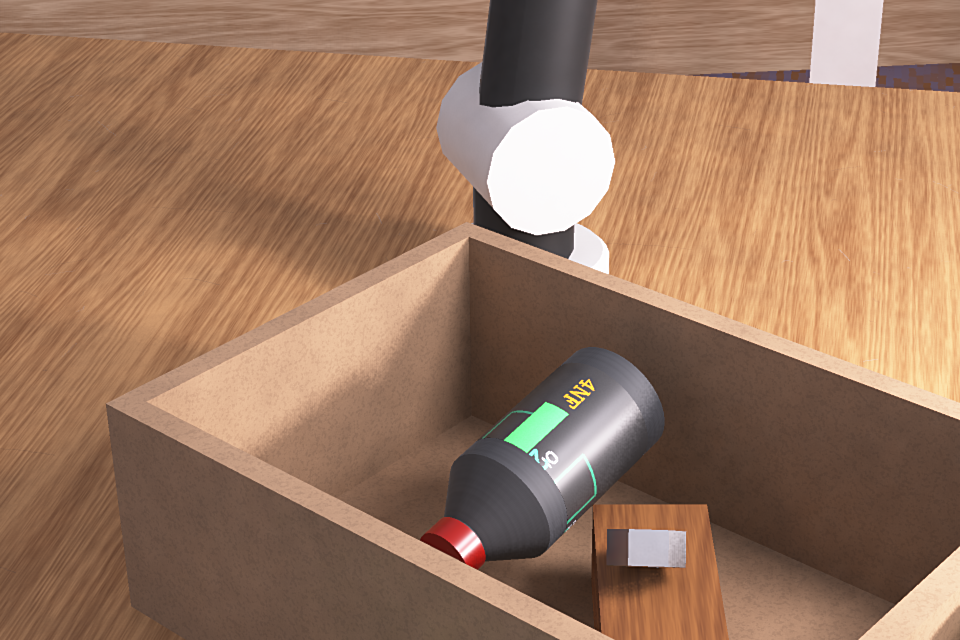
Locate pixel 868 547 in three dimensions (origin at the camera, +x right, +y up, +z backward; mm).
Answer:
(194, -114, -934)

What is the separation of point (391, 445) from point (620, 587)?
21.6cm

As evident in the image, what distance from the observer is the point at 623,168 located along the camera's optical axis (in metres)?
1.418

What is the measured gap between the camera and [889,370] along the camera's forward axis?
3.761ft

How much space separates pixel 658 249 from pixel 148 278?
0.351m

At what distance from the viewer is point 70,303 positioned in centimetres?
123.6

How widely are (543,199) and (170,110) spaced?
1.596 feet

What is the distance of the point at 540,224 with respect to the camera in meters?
1.163

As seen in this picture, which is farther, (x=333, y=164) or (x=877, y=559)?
(x=333, y=164)

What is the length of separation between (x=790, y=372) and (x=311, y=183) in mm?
567

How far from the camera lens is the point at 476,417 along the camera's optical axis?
1098mm

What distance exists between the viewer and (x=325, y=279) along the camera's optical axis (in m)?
1.263

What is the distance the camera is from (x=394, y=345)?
102.3cm

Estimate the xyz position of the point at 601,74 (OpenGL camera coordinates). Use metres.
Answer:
(0.104, 0.209, -1.592)

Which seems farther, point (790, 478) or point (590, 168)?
point (590, 168)

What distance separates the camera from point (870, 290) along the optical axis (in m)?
1.239

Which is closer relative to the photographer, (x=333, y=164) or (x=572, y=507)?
(x=572, y=507)
